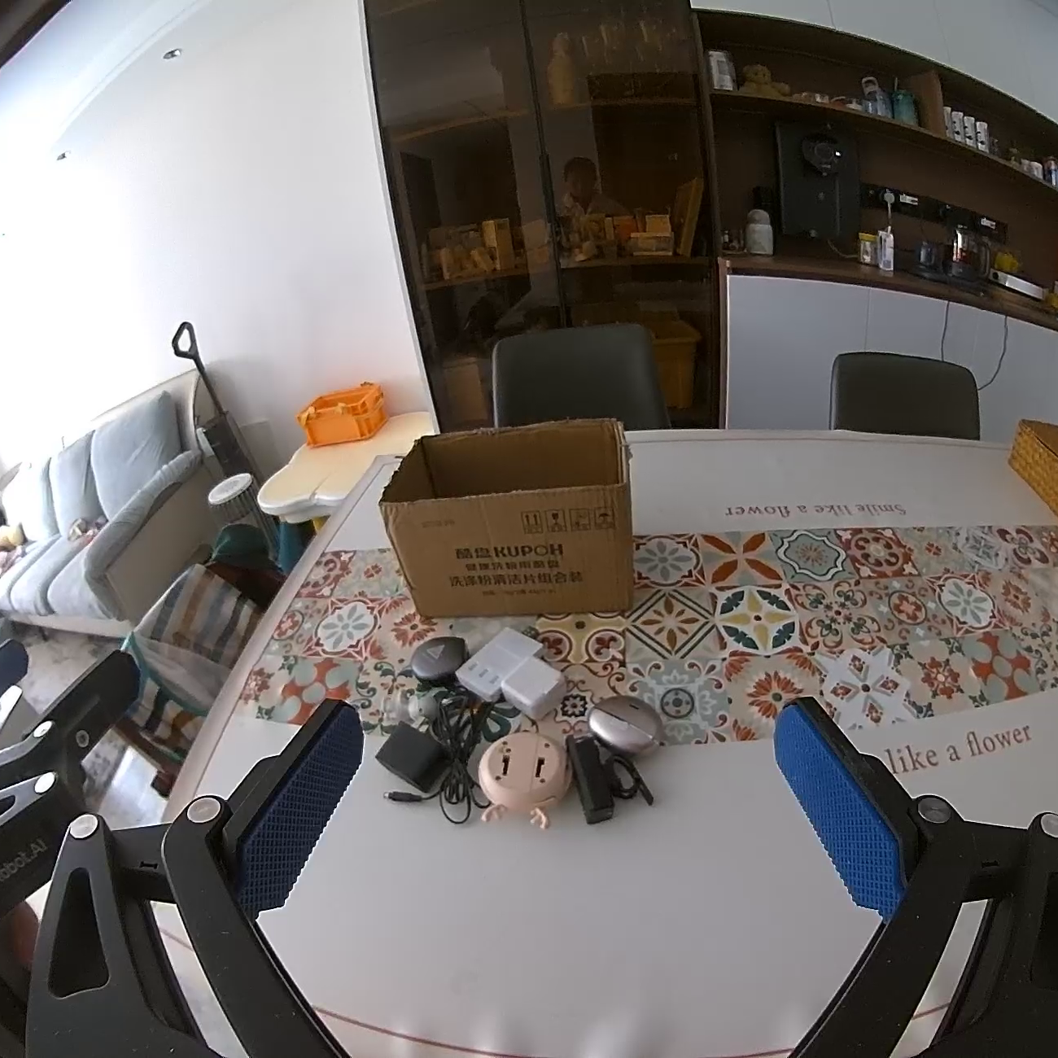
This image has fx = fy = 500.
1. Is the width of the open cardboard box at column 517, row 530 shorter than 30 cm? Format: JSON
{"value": true}
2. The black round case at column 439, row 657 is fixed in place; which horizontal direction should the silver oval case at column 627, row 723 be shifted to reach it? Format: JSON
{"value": "left"}
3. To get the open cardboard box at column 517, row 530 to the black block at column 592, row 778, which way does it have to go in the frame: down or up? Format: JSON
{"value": "down"}
